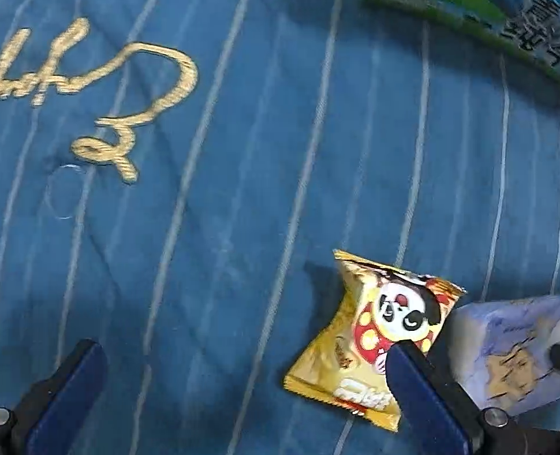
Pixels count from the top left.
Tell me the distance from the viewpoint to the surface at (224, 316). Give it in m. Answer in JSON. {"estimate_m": 0.196}
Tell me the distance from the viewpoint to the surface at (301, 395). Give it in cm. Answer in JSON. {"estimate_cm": 19.4}
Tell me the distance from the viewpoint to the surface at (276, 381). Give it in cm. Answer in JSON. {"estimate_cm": 19.3}
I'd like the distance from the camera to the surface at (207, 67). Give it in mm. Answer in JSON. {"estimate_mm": 205}
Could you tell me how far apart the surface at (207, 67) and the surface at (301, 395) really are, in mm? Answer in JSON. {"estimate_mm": 210}
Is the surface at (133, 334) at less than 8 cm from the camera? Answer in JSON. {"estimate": false}
